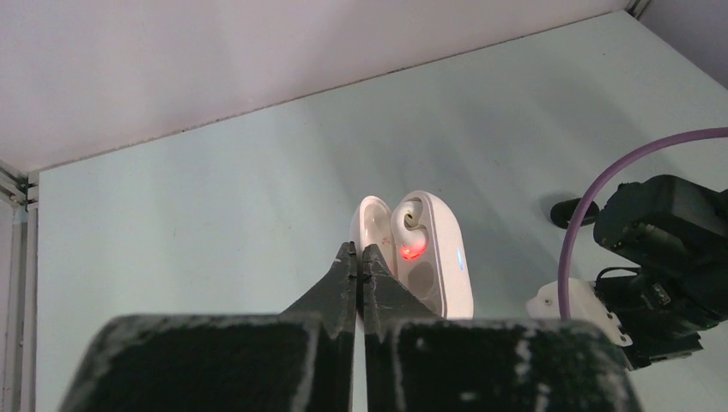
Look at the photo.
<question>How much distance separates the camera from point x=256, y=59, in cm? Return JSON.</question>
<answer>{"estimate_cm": 54.1}</answer>
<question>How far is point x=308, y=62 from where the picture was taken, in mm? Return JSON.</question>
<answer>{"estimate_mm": 579}</answer>
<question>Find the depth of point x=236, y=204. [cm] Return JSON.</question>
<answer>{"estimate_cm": 51.2}</answer>
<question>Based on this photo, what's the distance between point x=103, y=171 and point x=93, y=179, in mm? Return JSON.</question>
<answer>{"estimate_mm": 18}</answer>
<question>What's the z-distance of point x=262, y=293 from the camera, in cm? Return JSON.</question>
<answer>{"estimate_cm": 45.0}</answer>
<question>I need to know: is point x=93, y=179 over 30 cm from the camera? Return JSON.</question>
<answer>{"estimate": true}</answer>
